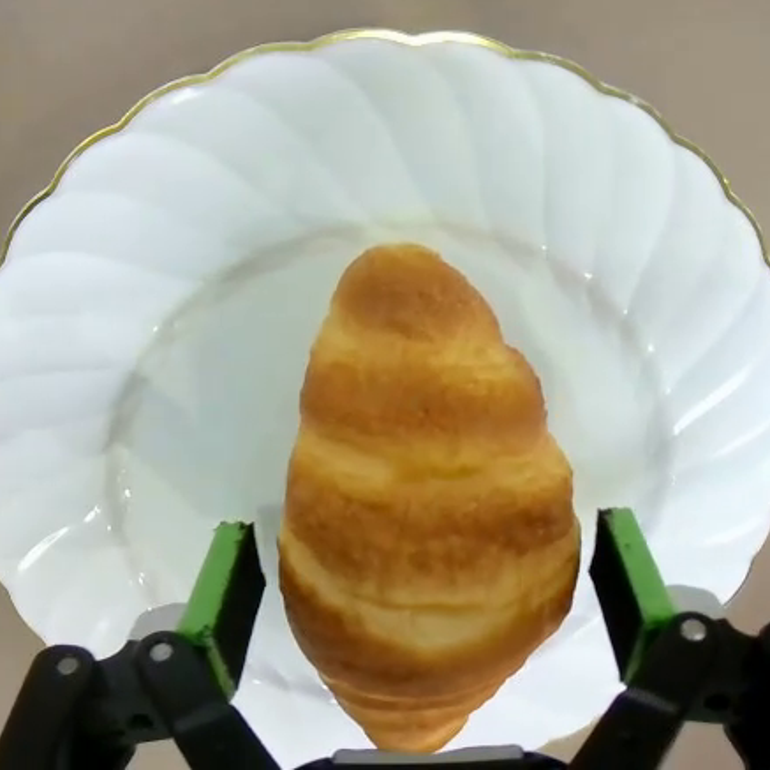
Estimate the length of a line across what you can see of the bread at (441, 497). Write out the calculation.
Physical size ≈ 5.8 cm
Edge pixels: (284, 497), (573, 497)
Apparent size = 573 − 284 = 289 px
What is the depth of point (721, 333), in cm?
14.0
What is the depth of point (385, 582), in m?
0.114
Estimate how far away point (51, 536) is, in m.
0.142
